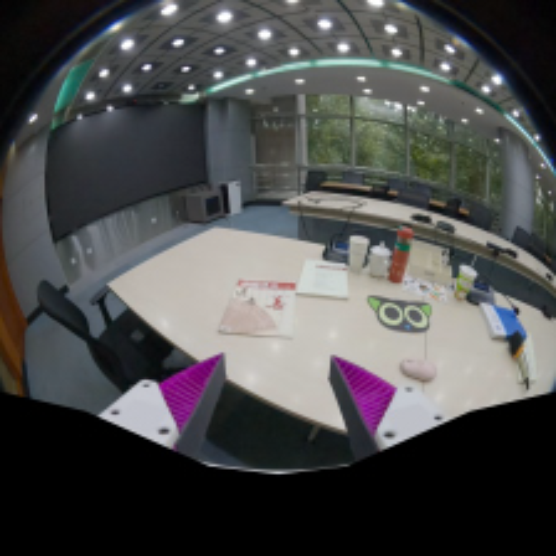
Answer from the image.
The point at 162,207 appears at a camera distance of twelve feet.
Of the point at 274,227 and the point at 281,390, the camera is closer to the point at 281,390.
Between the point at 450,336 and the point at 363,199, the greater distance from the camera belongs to the point at 363,199.
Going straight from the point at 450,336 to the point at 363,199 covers seven feet.
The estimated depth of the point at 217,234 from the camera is four feet.
